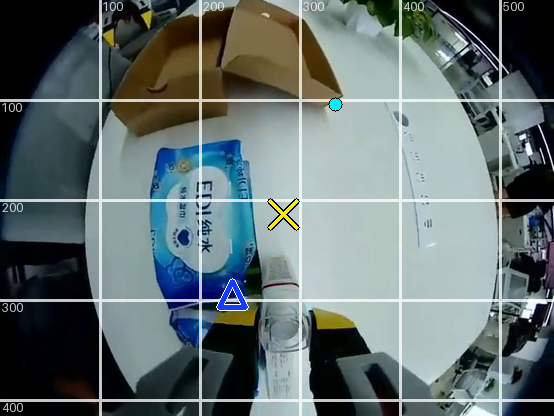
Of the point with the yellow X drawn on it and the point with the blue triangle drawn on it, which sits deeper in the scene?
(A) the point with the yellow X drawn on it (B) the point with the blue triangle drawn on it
A

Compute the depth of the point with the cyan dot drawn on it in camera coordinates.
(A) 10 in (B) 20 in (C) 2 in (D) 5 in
A

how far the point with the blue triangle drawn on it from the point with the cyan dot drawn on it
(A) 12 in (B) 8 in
A

